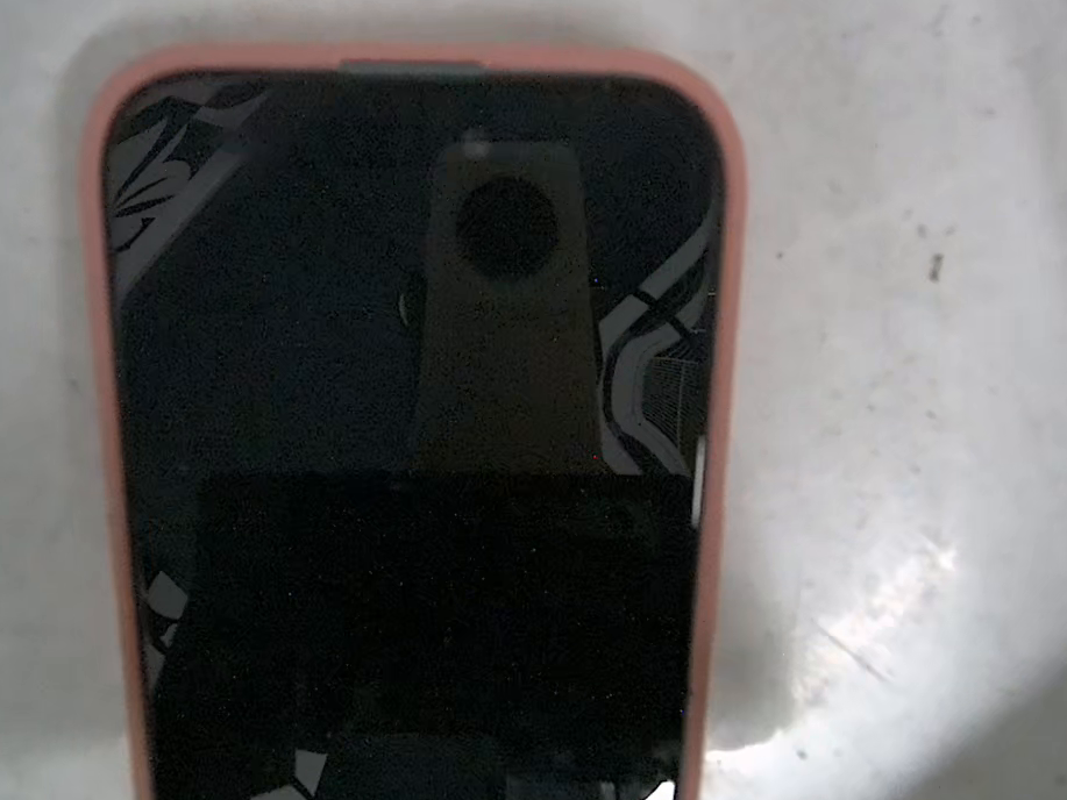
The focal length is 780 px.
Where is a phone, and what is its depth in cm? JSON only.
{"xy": [413, 249], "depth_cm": 8.7}
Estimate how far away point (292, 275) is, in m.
0.088
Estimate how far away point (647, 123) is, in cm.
8.5
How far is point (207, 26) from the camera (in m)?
0.088
